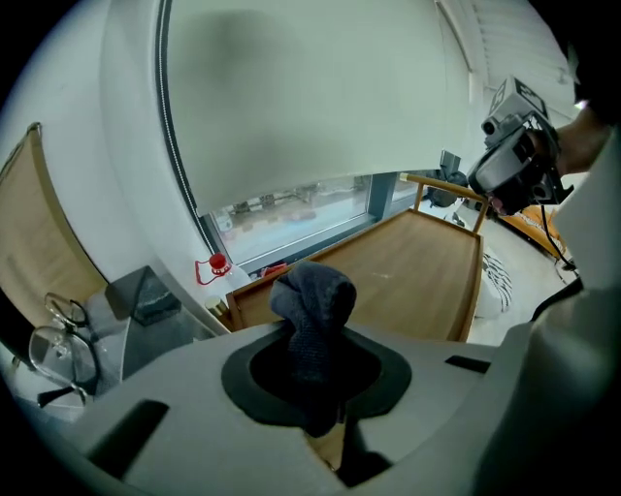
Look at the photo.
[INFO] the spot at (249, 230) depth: 82 cm.
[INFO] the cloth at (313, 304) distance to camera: 9 cm.
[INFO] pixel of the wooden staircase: No wooden staircase visible.
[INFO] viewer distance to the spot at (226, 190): 32 cm.
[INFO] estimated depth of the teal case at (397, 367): No teal case in this image.
